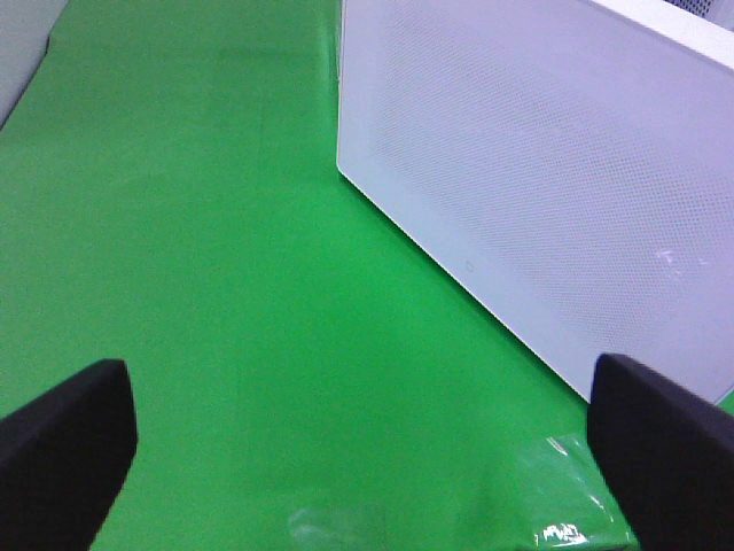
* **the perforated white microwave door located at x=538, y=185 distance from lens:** 339 millimeters
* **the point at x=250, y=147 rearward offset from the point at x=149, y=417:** 190 millimeters
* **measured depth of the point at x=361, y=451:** 364 millimeters
